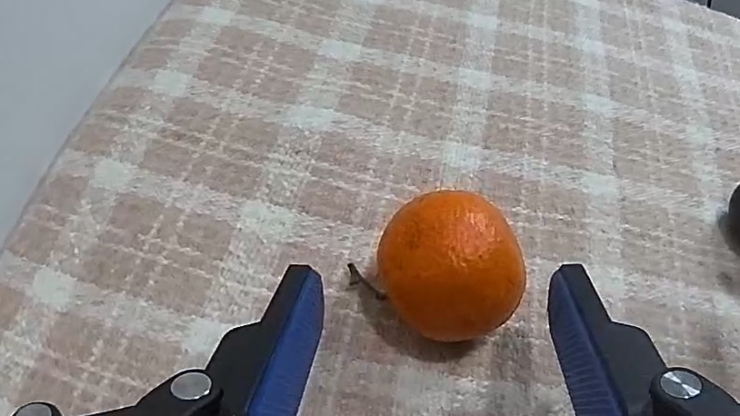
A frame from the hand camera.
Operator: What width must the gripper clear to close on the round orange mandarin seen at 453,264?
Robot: 3.3 centimetres
